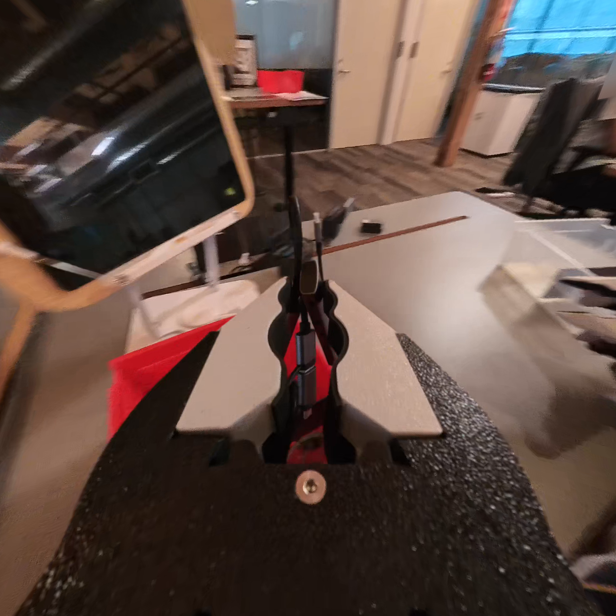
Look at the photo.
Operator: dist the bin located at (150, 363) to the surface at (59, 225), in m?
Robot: About 0.166 metres.
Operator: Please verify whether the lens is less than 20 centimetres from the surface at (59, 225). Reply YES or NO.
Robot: NO
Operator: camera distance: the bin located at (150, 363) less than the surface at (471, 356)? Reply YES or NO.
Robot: YES
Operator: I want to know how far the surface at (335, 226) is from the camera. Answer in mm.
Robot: 659 millimetres from the camera.
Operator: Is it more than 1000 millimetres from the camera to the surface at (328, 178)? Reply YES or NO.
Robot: YES
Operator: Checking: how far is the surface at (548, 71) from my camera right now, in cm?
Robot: Around 376.9 centimetres.
